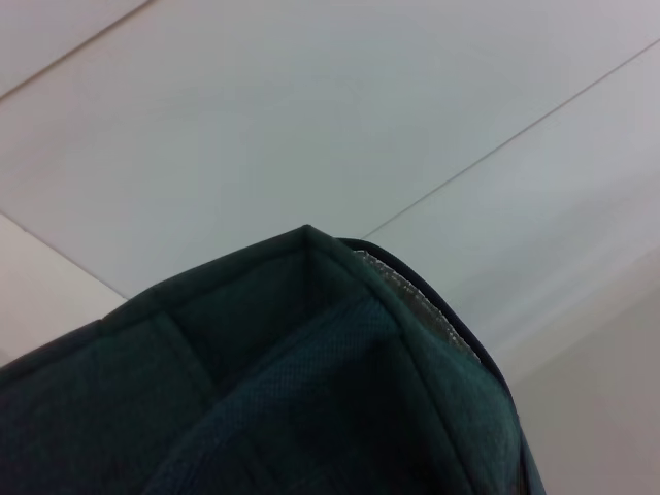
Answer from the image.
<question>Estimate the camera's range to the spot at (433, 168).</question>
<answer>about 0.654 m</answer>
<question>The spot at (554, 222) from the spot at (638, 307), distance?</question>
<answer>about 0.823 m</answer>
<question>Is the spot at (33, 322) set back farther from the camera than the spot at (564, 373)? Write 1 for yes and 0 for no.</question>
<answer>0</answer>
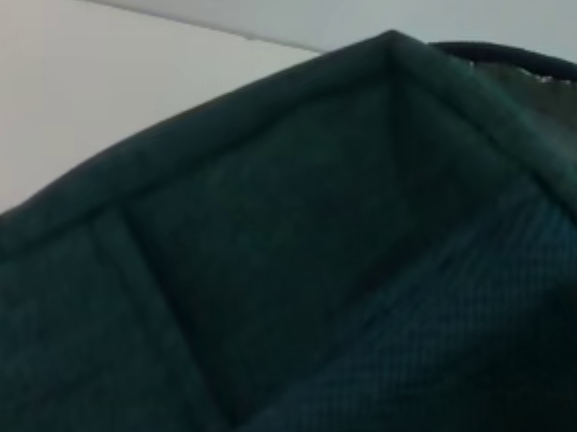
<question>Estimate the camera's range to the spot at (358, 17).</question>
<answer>about 0.578 m</answer>
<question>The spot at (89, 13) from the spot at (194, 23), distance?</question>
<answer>about 0.051 m</answer>
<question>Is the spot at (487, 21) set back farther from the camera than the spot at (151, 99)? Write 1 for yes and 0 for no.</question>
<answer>1</answer>
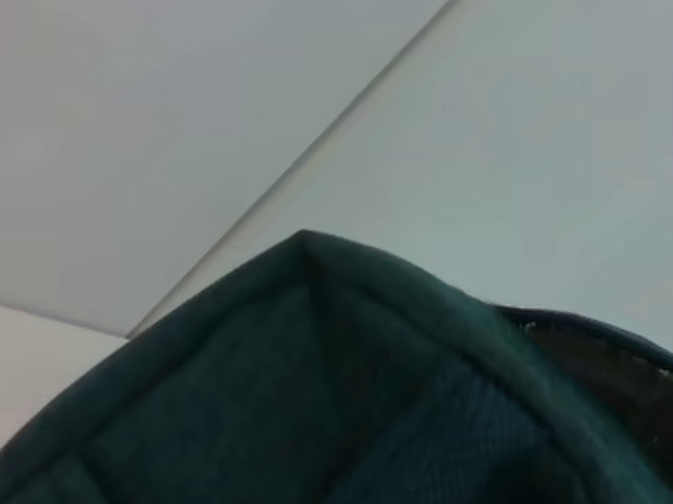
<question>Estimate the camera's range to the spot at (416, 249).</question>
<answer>about 0.489 m</answer>
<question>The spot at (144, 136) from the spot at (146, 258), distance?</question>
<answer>about 0.060 m</answer>
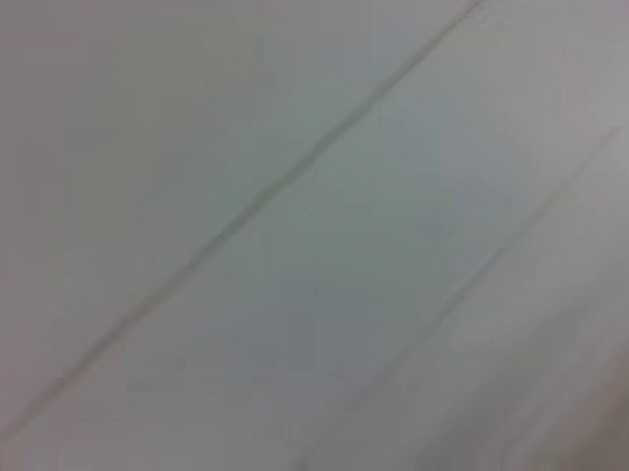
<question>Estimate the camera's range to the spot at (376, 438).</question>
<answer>about 0.831 m</answer>
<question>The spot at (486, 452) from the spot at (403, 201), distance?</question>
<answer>about 0.703 m</answer>
